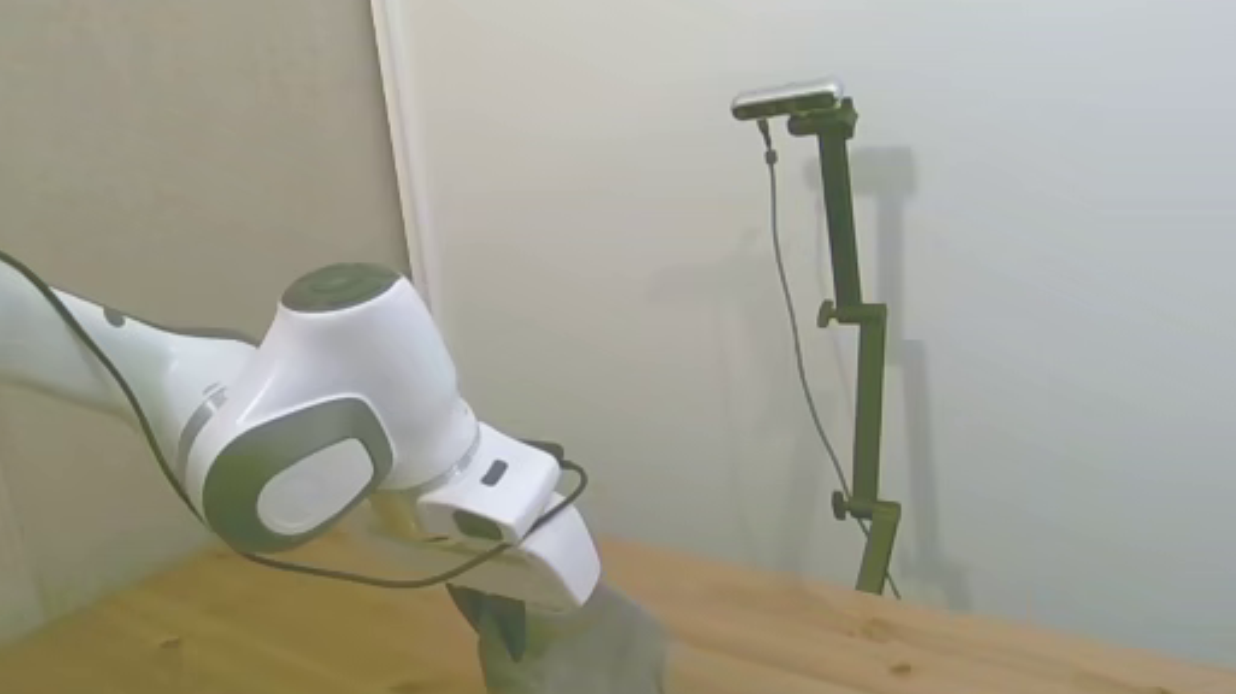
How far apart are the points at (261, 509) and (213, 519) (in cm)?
3.0
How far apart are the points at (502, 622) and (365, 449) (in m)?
0.234
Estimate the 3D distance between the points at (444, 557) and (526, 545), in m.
0.095
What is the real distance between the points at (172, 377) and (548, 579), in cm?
27.4
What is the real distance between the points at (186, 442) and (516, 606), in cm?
29.3
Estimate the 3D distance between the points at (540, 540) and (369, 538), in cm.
16.6
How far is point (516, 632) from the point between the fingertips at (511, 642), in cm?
2.2
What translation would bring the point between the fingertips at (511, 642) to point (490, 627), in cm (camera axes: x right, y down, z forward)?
-1.7, -1.7, -2.3
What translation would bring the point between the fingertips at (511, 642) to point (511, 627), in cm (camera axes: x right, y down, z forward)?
-0.1, -1.9, -2.8
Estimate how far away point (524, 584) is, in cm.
63.9
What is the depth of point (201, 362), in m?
0.592
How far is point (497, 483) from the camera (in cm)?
59.5
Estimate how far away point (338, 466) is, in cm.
53.1
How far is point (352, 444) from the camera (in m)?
0.533
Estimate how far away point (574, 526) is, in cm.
61.5
